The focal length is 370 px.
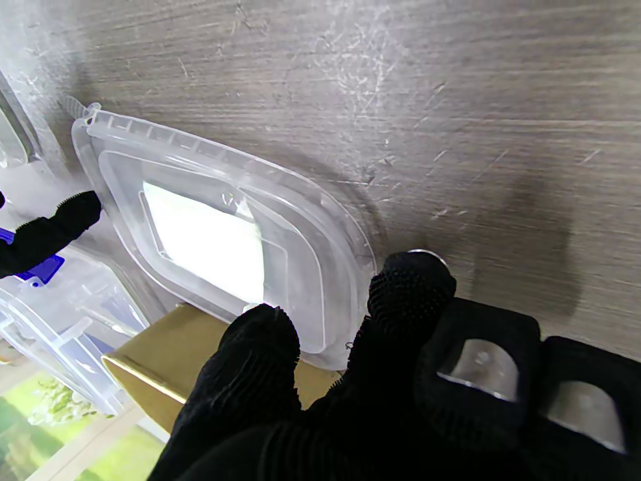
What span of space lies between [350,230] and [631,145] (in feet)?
0.27

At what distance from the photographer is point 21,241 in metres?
0.21

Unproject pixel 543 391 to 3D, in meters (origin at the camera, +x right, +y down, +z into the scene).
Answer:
(0.051, 0.035, 0.079)

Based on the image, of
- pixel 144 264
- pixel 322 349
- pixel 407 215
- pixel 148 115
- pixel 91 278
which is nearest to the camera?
pixel 407 215

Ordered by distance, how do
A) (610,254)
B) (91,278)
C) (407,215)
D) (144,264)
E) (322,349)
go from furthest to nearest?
1. (91,278)
2. (144,264)
3. (322,349)
4. (407,215)
5. (610,254)

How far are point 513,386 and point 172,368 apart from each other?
0.19 meters

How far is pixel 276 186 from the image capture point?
14.0 centimetres

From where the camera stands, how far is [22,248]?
0.689 ft

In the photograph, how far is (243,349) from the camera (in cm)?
11.1

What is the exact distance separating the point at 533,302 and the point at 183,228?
167 mm

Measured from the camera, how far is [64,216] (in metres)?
0.23

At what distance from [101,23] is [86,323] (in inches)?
8.75

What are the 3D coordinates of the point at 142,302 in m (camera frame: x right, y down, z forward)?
(-0.146, 0.052, 0.309)

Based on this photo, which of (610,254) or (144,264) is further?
(144,264)

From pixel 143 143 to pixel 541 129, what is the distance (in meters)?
0.16

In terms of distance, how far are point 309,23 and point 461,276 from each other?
0.288 ft

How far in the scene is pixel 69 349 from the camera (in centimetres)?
27.2

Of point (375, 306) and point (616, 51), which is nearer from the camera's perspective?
point (616, 51)

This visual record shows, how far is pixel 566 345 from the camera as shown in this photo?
0.09 meters

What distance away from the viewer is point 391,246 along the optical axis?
12.8cm

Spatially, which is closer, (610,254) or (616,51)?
(616,51)

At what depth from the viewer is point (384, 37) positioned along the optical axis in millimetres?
90

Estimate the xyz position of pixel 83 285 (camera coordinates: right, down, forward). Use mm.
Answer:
(-180, 35, 291)
